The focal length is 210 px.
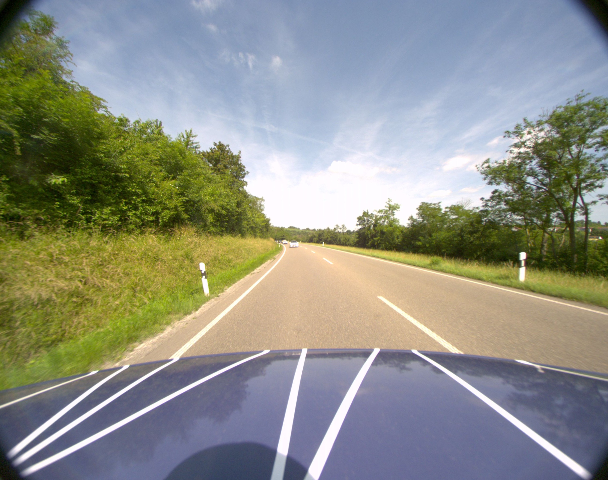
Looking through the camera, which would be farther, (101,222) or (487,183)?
(487,183)

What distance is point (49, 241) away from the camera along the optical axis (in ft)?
20.0

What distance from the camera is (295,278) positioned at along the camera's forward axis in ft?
30.9

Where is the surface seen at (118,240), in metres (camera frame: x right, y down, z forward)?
(-6.94, -0.07, 7.92)

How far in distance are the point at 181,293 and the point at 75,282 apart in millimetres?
2217

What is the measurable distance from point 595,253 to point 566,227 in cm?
938

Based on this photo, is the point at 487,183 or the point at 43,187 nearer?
the point at 43,187

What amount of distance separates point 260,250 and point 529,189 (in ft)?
90.6

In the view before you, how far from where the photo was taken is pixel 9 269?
15.0ft

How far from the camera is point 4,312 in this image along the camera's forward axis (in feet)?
11.5

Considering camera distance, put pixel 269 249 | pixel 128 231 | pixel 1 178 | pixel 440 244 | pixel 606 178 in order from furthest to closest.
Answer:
pixel 440 244 → pixel 269 249 → pixel 606 178 → pixel 128 231 → pixel 1 178

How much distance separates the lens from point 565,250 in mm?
21137

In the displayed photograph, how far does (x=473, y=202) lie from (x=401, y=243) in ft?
50.1

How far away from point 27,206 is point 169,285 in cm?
412

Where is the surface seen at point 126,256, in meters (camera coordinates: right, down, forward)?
(-6.35, 0.51, 7.57)

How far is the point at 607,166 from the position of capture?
14.8 metres

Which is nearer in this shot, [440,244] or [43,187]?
[43,187]

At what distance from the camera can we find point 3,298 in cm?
384

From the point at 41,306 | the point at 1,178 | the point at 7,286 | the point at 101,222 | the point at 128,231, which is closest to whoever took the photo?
the point at 41,306

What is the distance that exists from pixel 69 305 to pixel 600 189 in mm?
32714

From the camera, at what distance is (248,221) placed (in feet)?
106

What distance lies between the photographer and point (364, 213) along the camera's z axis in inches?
2470

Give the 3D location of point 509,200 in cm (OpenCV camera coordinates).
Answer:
(2263, -464, 2363)
